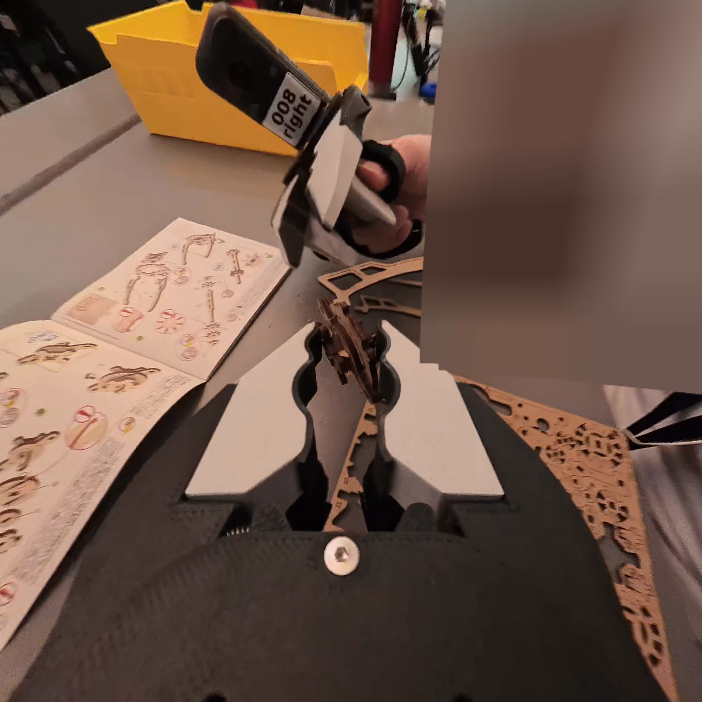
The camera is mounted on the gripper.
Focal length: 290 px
How much is the distance from the surface at <344, 361> to the surface at <68, 365>?
(A) 29.4 centimeters (B) 19.4 centimeters (C) 44.6 centimeters (D) 12.8 centimeters
-> B
depth of the surface at <406, 208>
(A) 23.0 centimeters (B) 86.0 centimeters (C) 44.5 centimeters (D) 11.9 centimeters
-> A
Is the surface at <392, 376> at a shallower depth than the surface at <410, 89>?
(A) Yes (B) No
-> A
Tell me the distance between the camera and the surface at <664, 629>.
(A) 15.1 centimeters (B) 3.9 centimeters (C) 2.0 centimeters (D) 7.7 centimeters
-> A
the surface at <344, 361> further than 6 centimeters from cam
(A) Yes (B) No
-> A
The surface at <308, 297> vs the surface at <68, 365>: is the first one nearer the camera?
(A) No (B) Yes
-> A
